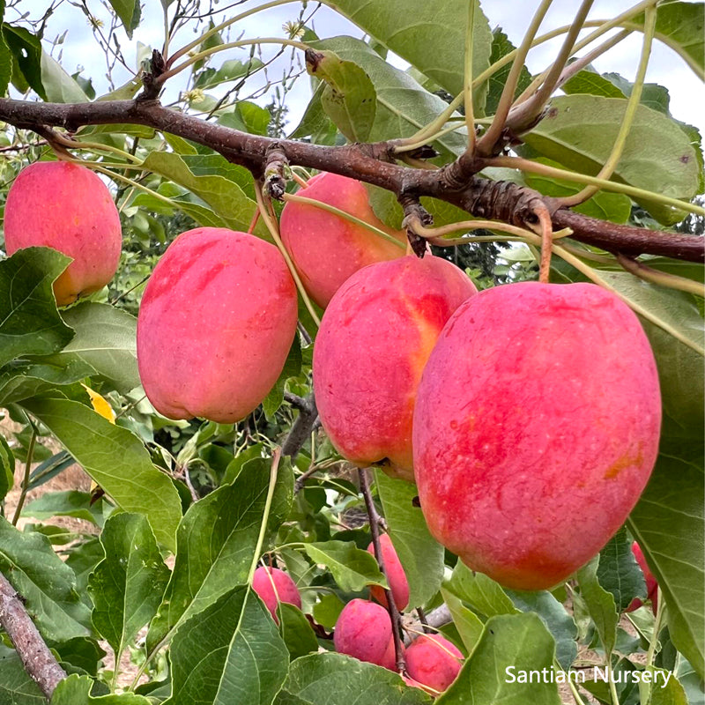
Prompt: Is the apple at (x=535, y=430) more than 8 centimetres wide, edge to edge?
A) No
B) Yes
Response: A) No

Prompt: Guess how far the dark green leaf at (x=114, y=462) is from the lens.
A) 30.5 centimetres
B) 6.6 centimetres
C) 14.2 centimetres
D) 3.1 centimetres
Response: A) 30.5 centimetres

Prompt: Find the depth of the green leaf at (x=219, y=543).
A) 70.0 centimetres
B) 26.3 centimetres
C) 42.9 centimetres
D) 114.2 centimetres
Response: B) 26.3 centimetres

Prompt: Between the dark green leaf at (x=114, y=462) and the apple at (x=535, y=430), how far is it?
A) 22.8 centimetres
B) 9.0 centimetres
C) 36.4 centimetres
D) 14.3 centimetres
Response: D) 14.3 centimetres

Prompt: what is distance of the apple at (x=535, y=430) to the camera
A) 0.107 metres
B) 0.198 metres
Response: B) 0.198 metres

